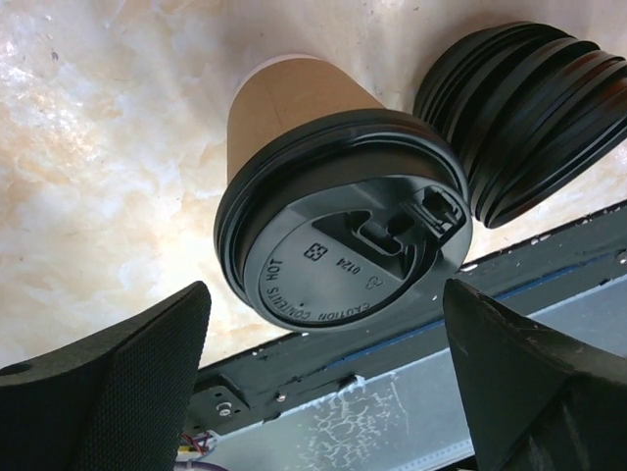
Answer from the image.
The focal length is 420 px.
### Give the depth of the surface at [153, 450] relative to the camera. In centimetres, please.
The depth is 10.2 centimetres.

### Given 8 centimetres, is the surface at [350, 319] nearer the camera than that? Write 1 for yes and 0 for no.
0

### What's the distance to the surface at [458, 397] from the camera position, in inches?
Roughly 21.0 inches.

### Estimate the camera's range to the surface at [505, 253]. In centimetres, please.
34.5 centimetres from the camera.

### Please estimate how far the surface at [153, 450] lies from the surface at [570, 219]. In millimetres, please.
It comes to 348 millimetres.

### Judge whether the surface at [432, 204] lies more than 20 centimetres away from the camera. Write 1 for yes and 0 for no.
0

